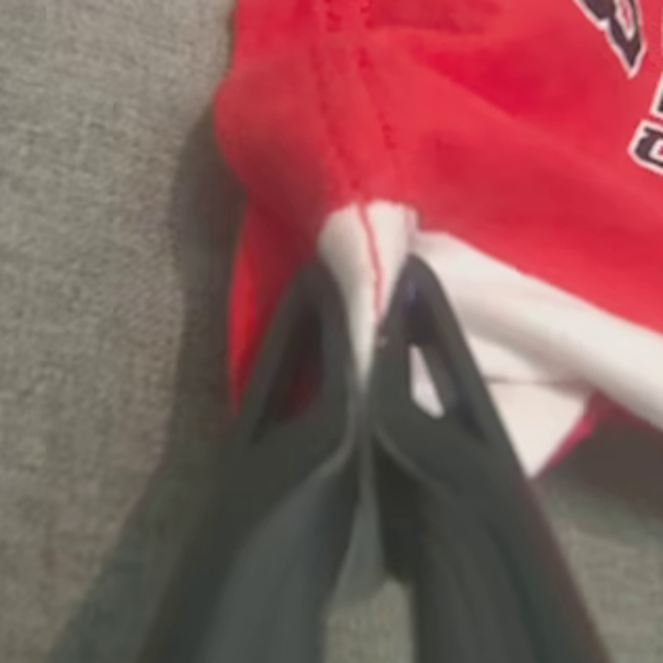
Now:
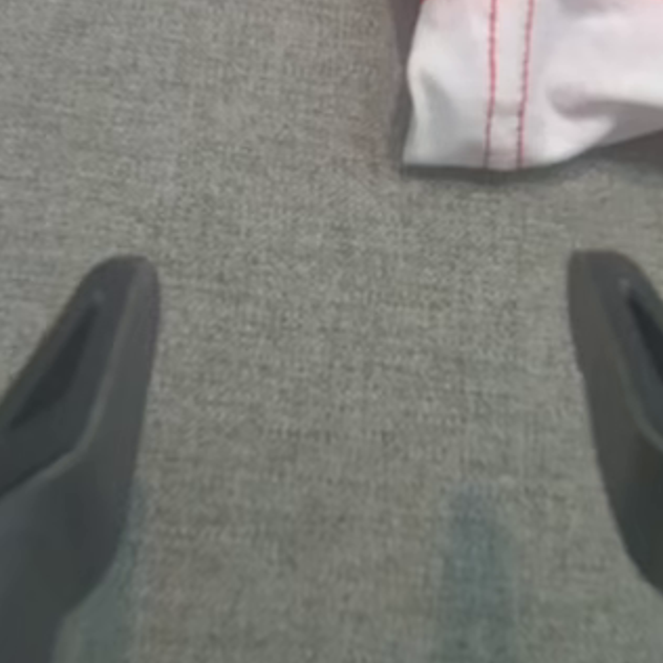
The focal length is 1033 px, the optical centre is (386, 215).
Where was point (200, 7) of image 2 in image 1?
out of view
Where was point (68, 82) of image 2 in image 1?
out of view
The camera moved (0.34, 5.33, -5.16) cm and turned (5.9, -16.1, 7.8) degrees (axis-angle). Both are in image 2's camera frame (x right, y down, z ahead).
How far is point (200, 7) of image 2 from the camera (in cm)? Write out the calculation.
Match in image 1: out of view, so can't triangulate
Estimated depth ≈ 16.4 cm
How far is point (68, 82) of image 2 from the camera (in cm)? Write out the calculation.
Match in image 1: out of view, so can't triangulate
Estimated depth ≈ 15.3 cm
